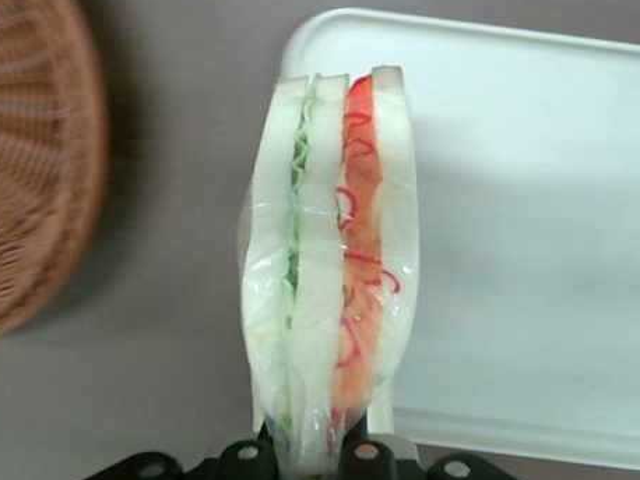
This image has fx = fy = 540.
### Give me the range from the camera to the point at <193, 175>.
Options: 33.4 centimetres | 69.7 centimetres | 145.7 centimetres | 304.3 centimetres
33.4 centimetres

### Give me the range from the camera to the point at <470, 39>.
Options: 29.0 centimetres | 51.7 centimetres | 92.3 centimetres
29.0 centimetres

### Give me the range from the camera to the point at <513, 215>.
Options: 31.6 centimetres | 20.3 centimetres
31.6 centimetres

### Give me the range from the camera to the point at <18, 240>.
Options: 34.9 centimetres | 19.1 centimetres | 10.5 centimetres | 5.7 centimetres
34.9 centimetres

